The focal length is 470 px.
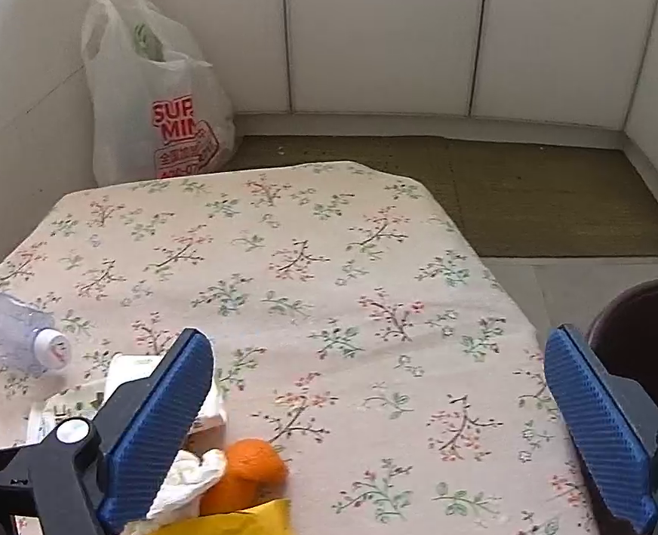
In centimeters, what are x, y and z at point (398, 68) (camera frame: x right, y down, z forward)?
(14.1, -41.8, 90.8)

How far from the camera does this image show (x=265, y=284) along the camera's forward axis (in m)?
0.415

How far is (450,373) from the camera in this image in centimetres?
34.4

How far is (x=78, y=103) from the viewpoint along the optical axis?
791 mm

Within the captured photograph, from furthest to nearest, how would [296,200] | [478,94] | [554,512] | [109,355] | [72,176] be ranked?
[478,94], [72,176], [296,200], [109,355], [554,512]

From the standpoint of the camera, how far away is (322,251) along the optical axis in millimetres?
447

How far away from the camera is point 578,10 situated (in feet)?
2.469

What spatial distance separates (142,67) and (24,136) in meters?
0.251

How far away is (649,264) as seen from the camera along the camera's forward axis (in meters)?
0.740

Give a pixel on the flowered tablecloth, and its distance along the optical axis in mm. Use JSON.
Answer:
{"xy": [372, 256], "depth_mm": 439}

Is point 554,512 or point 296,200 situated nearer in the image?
point 554,512

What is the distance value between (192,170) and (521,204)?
2.197 ft

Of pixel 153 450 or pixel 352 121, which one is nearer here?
pixel 153 450

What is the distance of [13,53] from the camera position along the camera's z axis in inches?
22.82

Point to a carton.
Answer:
(132, 375)

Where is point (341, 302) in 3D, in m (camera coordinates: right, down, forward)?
(0.010, 0.030, 0.397)

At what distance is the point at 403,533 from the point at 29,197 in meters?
0.766

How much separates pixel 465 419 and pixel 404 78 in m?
0.800

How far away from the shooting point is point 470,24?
0.816 m

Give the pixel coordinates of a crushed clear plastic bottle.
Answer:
[2, 327]

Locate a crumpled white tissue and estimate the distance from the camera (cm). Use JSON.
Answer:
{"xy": [192, 477], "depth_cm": 24.2}
